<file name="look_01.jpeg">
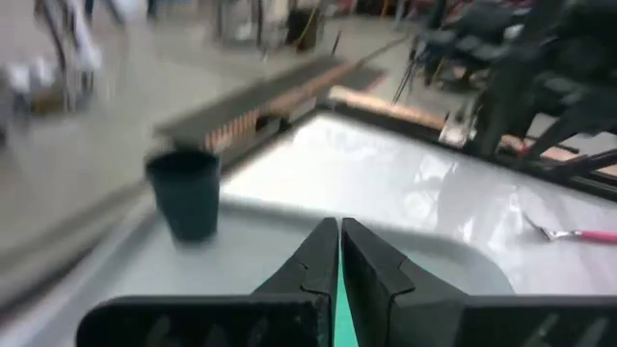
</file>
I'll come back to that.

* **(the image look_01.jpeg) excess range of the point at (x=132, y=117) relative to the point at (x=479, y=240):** 2.08 m.
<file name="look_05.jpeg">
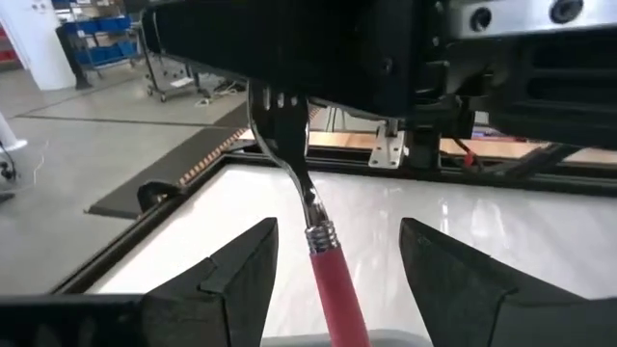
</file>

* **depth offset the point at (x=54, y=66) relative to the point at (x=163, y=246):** 4.38 m.
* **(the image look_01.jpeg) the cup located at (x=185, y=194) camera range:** 0.33 m.
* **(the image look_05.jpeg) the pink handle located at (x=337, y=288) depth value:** 0.12 m.
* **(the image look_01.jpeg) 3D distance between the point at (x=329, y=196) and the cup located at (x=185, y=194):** 0.24 m.
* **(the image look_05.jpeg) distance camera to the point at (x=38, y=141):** 3.37 m.
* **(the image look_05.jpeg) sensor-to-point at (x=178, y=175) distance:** 2.42 m.
